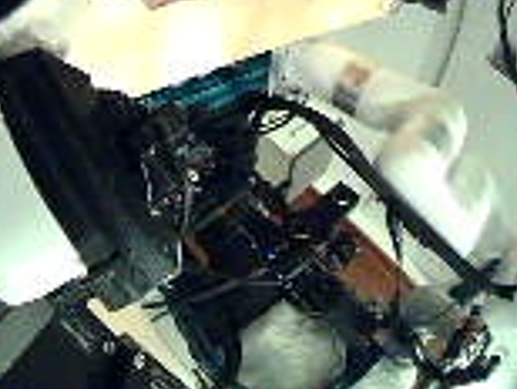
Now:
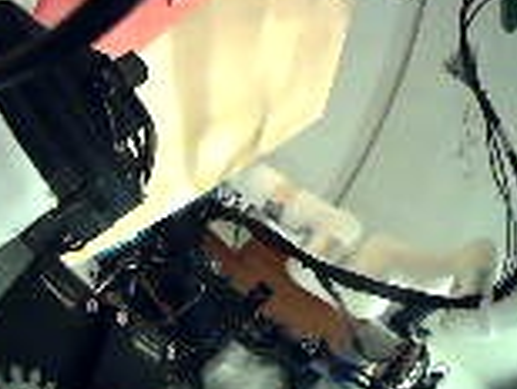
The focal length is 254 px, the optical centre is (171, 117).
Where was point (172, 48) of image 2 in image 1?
out of view
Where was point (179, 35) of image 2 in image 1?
out of view
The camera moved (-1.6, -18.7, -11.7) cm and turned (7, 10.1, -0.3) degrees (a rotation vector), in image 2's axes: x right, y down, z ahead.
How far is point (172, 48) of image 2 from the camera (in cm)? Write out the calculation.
Same point in image 1: out of view, so can't triangulate
Estimated depth ≈ 27.6 cm
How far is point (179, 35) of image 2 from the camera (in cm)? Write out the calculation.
Same point in image 1: out of view, so can't triangulate
Estimated depth ≈ 27.3 cm
